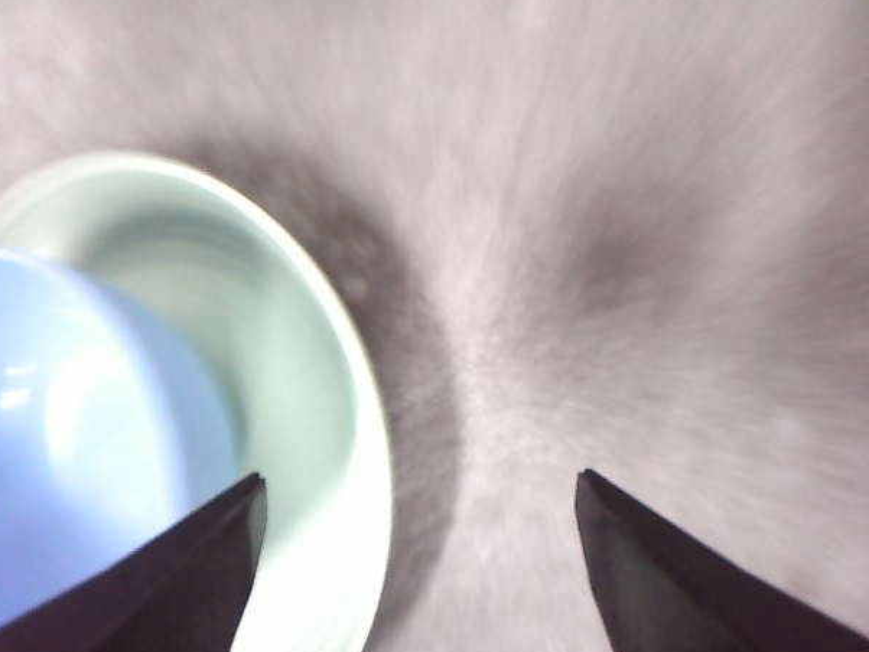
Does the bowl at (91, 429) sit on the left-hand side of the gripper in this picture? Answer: yep
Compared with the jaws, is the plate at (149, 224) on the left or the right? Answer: left
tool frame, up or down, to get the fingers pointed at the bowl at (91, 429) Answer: down
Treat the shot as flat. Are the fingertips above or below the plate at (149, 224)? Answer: below
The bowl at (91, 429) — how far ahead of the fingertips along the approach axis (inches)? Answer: about 3.6 inches
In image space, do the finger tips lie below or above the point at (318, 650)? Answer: above
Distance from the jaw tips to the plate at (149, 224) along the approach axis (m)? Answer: about 0.122 meters
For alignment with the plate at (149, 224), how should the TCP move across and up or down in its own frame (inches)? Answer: left by 3.7 inches; up by 1.0 inches
